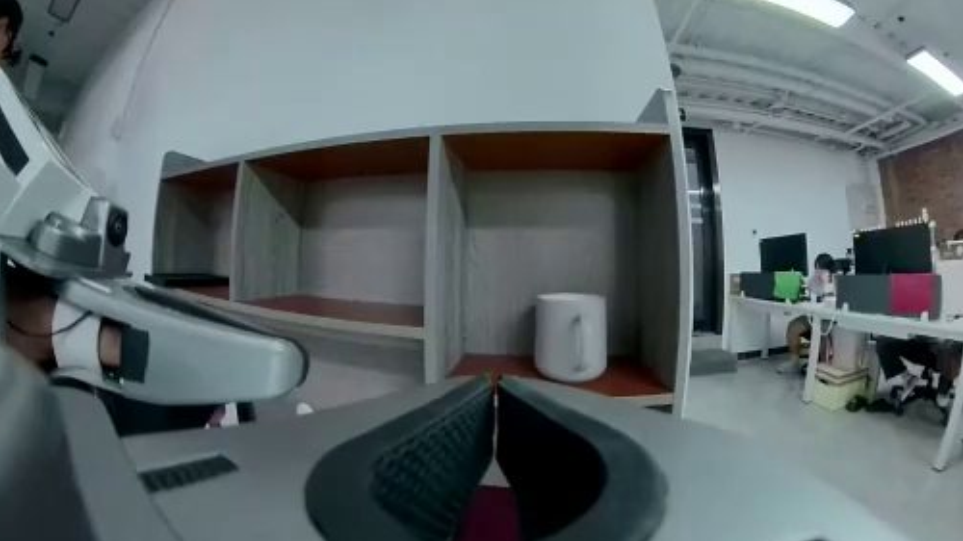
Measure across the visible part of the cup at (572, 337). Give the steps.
Real span ~ 8.2 cm
Endpoints: (534, 337), (607, 337)
Span in the image = 607 - 534 = 73 px
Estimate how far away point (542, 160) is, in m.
0.37
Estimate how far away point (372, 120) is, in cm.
44.7
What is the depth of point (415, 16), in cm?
46.2
